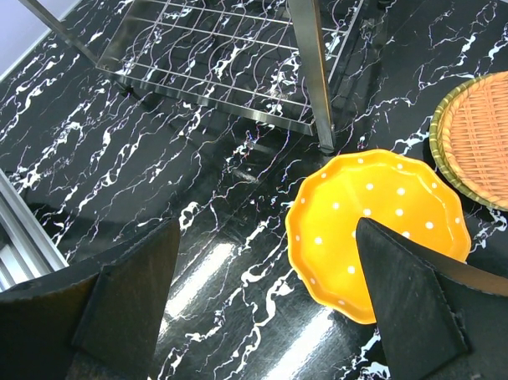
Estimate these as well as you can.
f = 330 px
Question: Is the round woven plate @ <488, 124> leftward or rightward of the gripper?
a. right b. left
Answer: a

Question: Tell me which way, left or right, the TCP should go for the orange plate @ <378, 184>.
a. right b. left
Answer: a

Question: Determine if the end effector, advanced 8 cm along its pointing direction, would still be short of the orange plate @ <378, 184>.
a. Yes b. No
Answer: a

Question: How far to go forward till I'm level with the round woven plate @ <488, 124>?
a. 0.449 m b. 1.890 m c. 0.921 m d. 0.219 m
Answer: d

